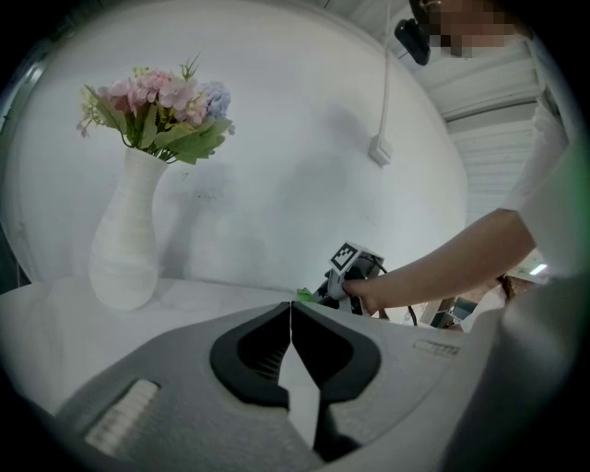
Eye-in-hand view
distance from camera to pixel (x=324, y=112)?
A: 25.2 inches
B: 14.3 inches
B
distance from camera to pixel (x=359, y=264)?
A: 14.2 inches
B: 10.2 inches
B
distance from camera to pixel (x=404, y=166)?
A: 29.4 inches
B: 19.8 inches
B
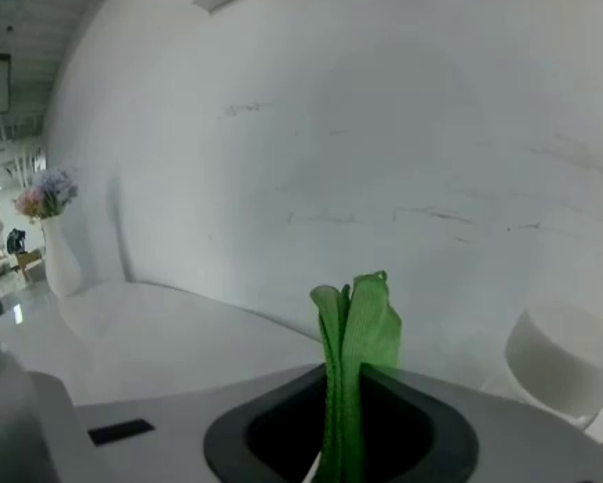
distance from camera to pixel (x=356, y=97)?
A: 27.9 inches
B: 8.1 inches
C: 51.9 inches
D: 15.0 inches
B
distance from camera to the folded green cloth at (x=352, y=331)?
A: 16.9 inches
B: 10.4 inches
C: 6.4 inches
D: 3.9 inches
D
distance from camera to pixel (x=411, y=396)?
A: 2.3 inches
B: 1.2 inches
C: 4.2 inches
A
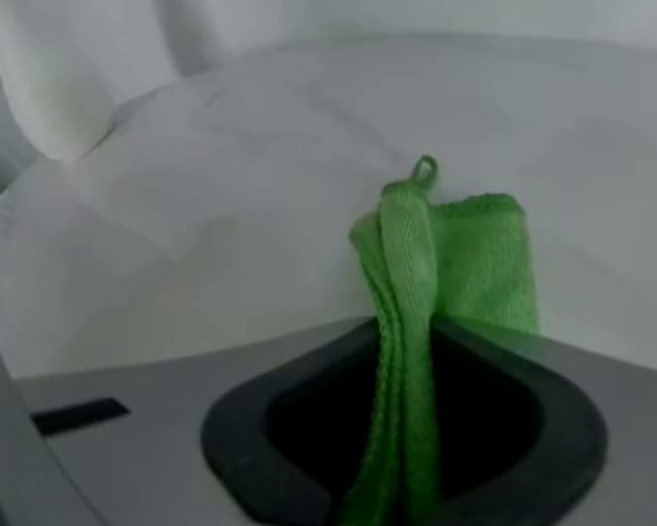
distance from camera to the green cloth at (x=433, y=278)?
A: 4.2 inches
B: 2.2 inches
A
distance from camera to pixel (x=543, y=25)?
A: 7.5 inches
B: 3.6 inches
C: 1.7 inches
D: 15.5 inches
A
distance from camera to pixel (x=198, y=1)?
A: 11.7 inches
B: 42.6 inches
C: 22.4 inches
A
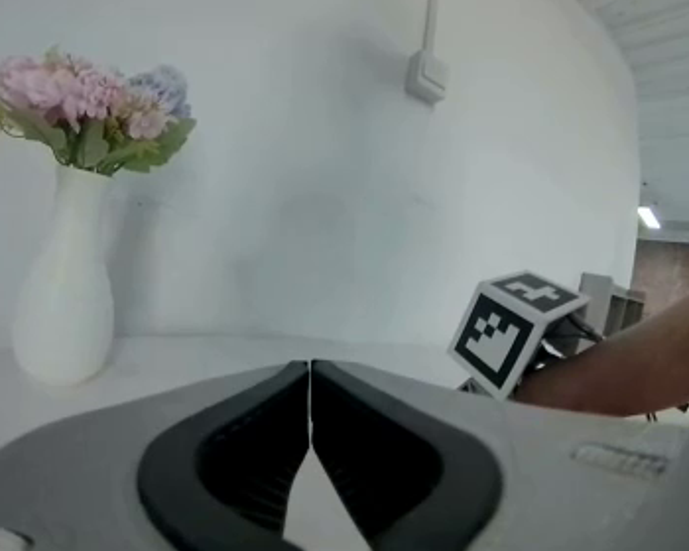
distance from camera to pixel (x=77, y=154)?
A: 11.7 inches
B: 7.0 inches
B
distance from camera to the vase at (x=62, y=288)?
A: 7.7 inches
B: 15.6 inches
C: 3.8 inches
A
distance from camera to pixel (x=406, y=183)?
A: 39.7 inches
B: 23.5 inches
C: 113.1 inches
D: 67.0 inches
B
